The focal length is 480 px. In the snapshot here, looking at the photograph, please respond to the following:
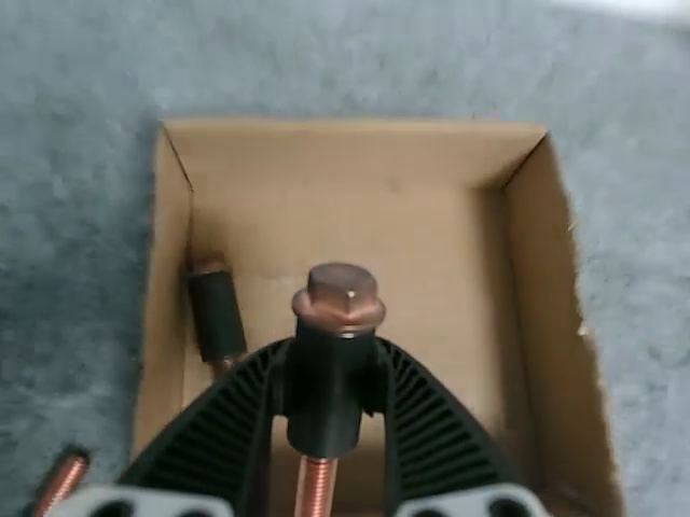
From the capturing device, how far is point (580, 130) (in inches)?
10.36

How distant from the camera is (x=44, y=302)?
0.667ft

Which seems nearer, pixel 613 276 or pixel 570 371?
pixel 570 371

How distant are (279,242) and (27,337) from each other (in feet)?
0.357

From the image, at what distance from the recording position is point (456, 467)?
0.083 meters

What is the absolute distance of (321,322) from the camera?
0.361ft

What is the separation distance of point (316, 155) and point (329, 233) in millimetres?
39

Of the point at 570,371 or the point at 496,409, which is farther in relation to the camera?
the point at 496,409

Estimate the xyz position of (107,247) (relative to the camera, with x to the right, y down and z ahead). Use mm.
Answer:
(-110, -5, 214)

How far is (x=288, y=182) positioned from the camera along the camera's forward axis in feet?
0.738

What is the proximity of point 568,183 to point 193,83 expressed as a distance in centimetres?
19.8

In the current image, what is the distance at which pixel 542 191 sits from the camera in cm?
20.6

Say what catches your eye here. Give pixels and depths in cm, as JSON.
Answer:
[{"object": "cardboard box", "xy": [356, 131], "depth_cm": 18.8}, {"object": "sleeved bolt", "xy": [337, 299], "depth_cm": 10.9}]

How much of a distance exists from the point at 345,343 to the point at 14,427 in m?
0.158

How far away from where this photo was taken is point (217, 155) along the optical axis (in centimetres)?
19.7

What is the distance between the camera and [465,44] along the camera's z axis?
27.4cm

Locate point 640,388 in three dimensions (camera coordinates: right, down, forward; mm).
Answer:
(128, 59, 221)

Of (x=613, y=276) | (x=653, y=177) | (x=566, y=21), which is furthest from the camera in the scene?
(x=566, y=21)
